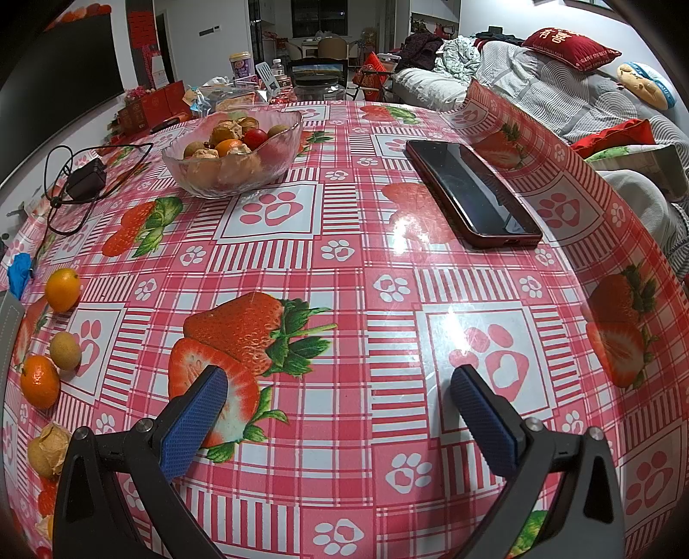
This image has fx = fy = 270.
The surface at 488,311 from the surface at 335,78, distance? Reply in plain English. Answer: About 73.8 centimeters apart.
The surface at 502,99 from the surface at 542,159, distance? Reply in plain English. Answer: About 11.2 centimeters apart.
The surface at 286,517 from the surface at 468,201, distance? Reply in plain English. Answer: About 22.8 centimeters apart.
